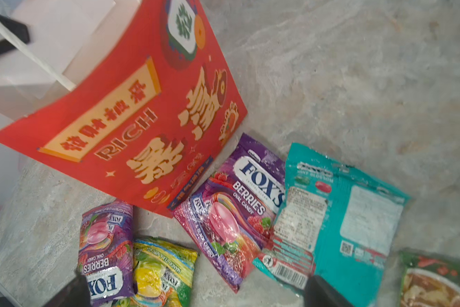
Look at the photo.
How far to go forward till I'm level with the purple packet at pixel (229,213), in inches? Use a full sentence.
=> Only counting the approach direction, the purple packet at pixel (229,213) is forward of the fingertip plane by 7.4 inches.
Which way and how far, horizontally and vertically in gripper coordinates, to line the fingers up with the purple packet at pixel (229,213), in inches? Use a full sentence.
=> To line the gripper up with the purple packet at pixel (229,213) in its own frame, it should move 1.7 inches right and 4.7 inches down.
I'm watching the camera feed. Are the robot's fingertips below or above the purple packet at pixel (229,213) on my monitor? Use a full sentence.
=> The robot's fingertips appear below the purple packet at pixel (229,213) in the photo.
